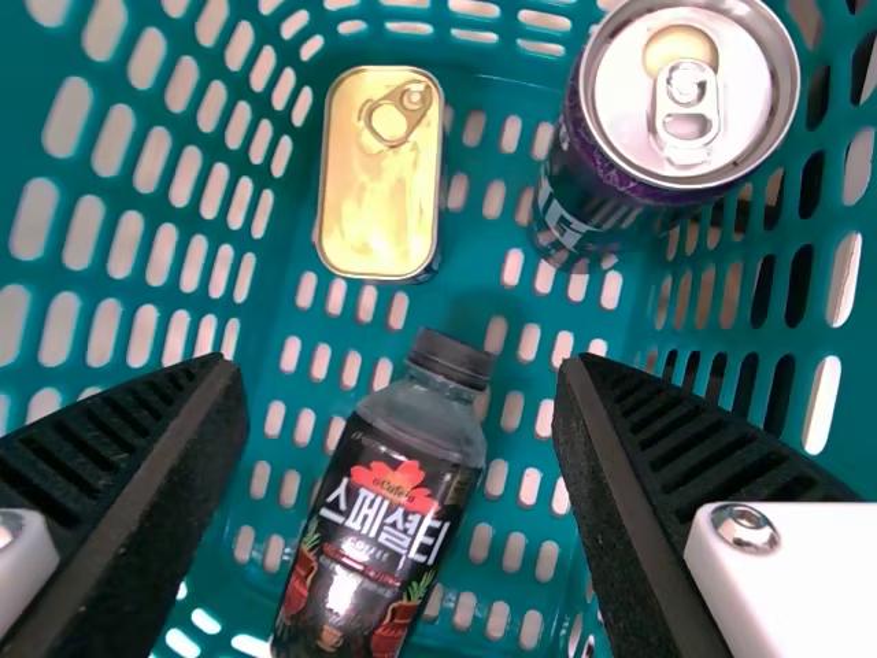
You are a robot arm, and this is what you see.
(1) How long is the yellow tin physically (m)? Digits only.
Solution: 0.101
(2) Would you mind estimating how wide the yellow tin is (m)? Digits only.
Solution: 0.055
(3) I want the one farther from the camera, the dark drink can or the coffee bottle.
Solution: coffee bottle
(4) Measure the yellow tin at (385, 173) to the coffee bottle at (383, 513), straight line. Measure in m. Digits only.
Solution: 0.150
